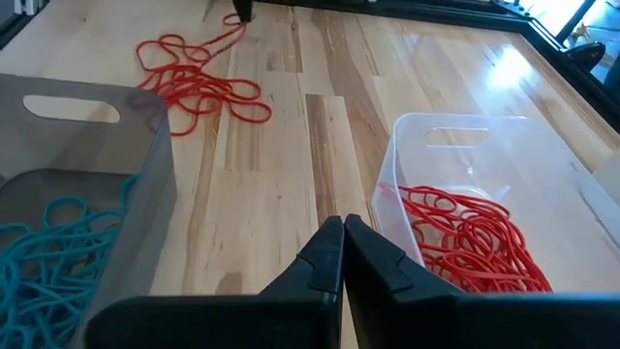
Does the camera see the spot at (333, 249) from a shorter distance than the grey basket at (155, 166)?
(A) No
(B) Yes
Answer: B
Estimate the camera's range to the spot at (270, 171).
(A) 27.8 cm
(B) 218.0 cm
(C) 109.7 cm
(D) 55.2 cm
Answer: A
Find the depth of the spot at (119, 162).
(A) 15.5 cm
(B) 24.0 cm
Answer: B
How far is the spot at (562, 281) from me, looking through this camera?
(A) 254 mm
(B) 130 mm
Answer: A
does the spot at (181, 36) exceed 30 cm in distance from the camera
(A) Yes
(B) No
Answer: A
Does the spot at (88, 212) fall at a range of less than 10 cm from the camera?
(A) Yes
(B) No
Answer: B
